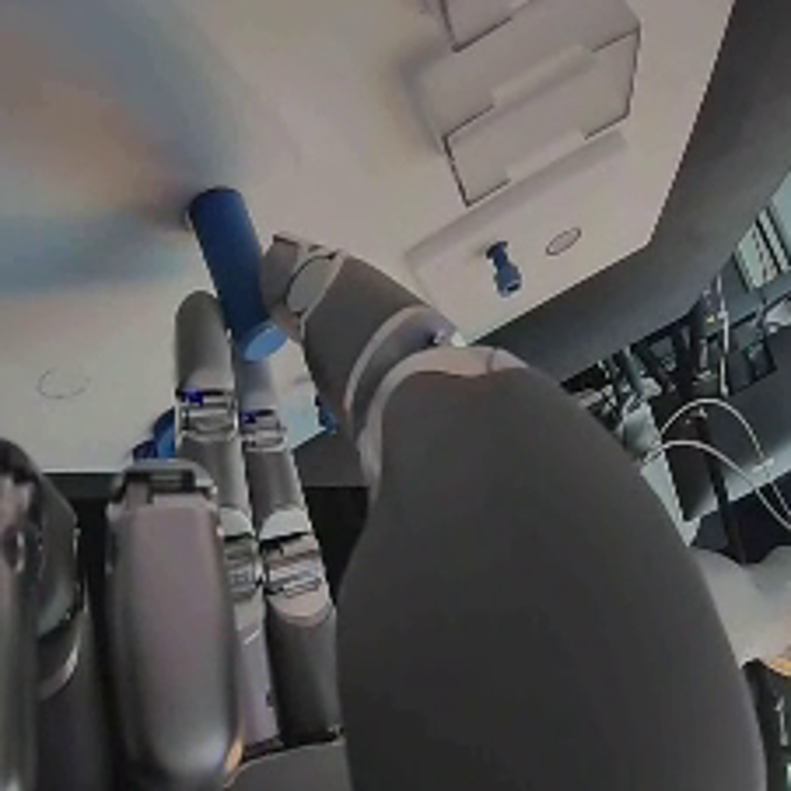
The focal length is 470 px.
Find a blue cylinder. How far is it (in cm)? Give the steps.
Position in the image: (229, 239)
Edge pixels: (210, 190), (268, 355)
Size in the image = √((268 − 210)² + (355 − 190)²) = 175 px
Real size ≈ 4.3 cm
Depth = focal length × real size ÷ size in the image = 470 × 4.3 ÷ 175 = 11.5 cm
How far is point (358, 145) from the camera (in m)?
0.139
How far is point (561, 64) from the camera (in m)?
0.111
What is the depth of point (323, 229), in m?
0.170
